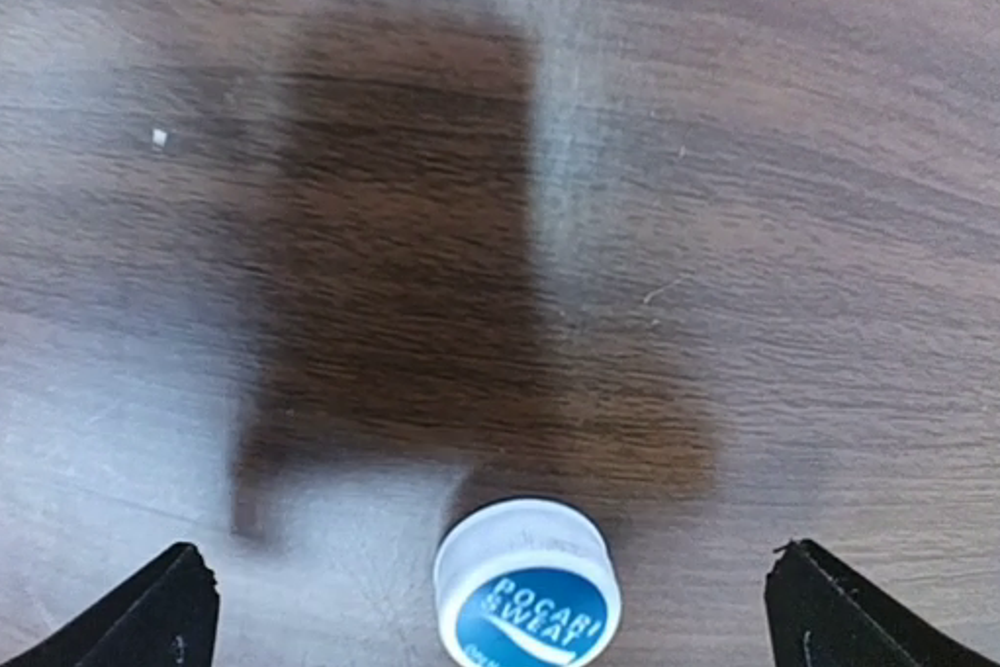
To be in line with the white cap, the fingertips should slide 0.5 cm right.
